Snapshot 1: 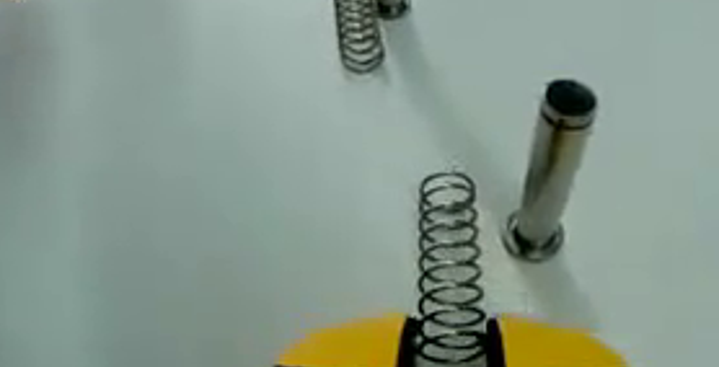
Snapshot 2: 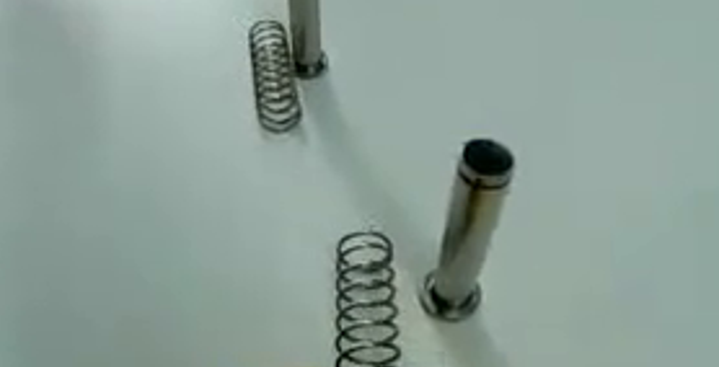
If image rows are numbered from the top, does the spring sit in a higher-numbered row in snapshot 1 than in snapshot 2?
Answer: No.
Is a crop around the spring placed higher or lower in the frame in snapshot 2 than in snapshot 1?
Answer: Lower.
